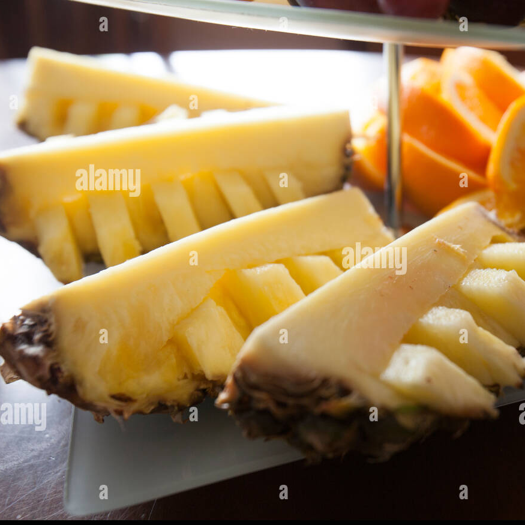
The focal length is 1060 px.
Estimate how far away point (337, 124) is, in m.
0.48
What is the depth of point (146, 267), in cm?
37.7
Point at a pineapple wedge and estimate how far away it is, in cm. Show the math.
Position in the image: (174, 311)
Opposite edges: (6, 379), (371, 210)
Size in pixels = sqrt((371 - 6)**2 + (379 - 210)**2) = 402 px
Physical size ~ 13.9 cm
Distance from the camera = focal length * physical size / size in pixels = 1060 * 13.9 / 402 = 36.7 cm
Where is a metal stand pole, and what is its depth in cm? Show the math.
Position in the image: (393, 135)
Opposite edges: (393, 44), (395, 233)
Size in pixels = sqrt((395 - 393)**2 + (233 - 44)**2) = 189 px
Physical size ~ 8.6 cm
Distance from the camera = focal length * physical size / size in pixels = 1060 * 8.6 / 189 = 48.2 cm
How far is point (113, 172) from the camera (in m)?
0.44
